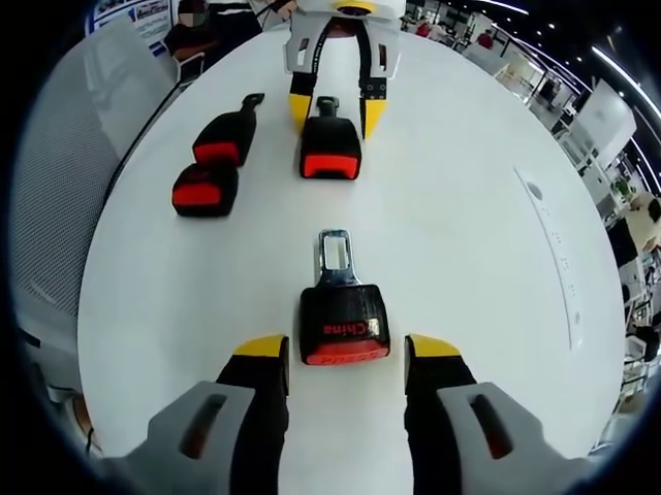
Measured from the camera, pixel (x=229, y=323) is 13 cm away.
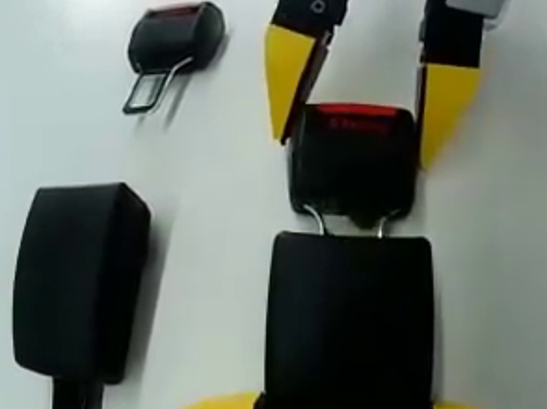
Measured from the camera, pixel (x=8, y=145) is 21 cm away.
